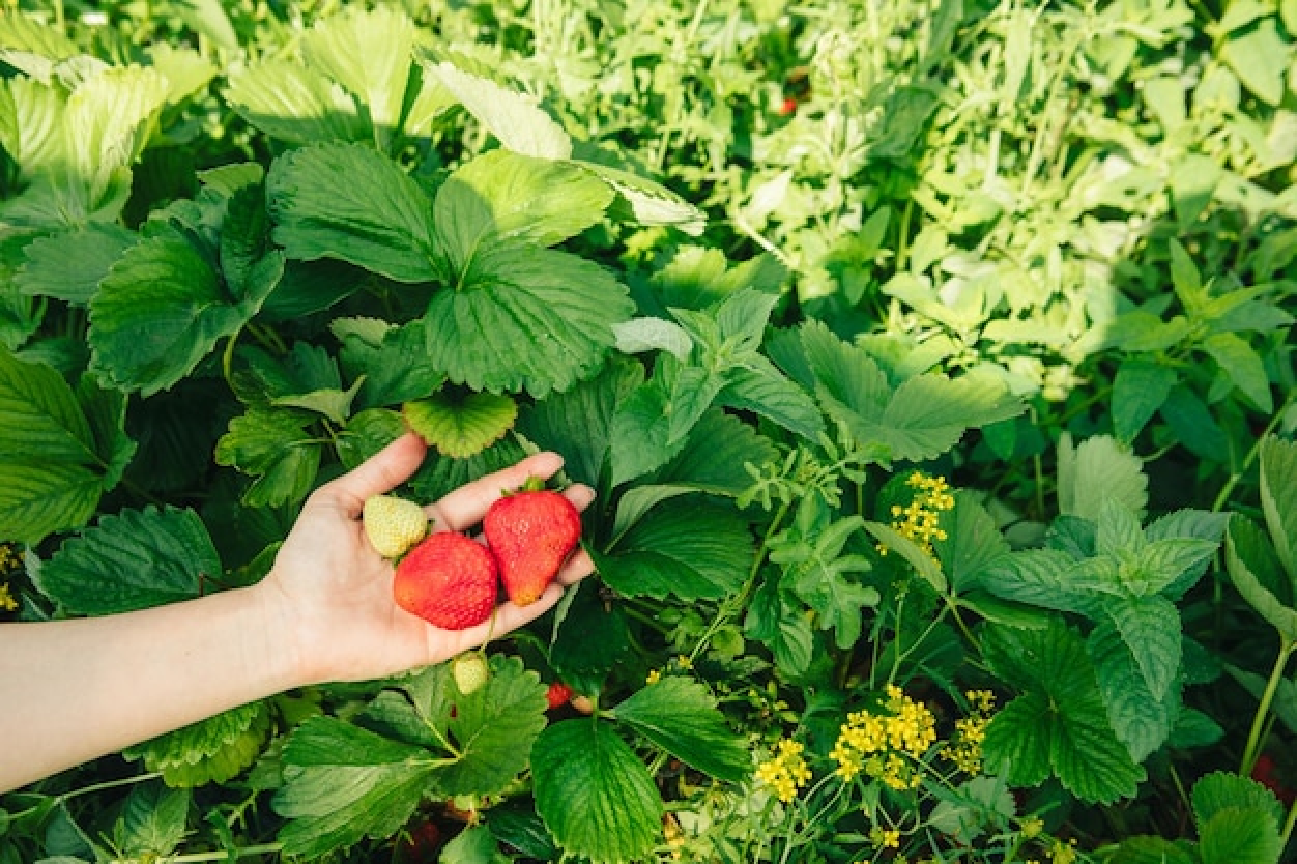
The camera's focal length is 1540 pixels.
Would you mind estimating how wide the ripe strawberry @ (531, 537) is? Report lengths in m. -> It's about 0.041 m across.
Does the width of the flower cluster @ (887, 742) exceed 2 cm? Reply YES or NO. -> YES
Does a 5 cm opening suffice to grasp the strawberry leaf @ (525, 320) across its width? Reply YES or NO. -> NO
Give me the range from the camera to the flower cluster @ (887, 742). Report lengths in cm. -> About 71.8 cm from the camera.
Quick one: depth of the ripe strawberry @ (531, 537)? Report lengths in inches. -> Around 26.8 in.
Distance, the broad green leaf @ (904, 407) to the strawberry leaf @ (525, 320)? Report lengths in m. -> It comes to 0.195 m.
